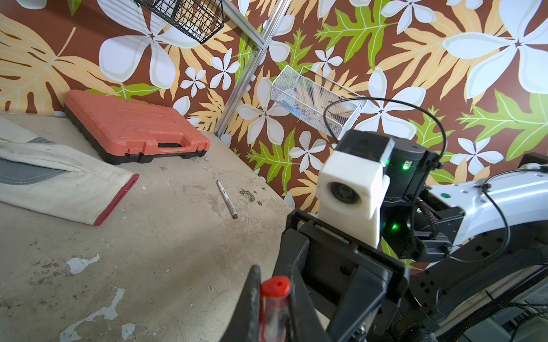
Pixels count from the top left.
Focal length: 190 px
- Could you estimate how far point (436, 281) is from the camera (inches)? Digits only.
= 13.4
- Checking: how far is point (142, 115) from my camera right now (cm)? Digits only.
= 47.6
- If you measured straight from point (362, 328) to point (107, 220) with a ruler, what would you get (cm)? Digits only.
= 35.4
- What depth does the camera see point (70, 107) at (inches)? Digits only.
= 15.3
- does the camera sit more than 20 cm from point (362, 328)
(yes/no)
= no
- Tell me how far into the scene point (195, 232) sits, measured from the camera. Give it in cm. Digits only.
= 37.0
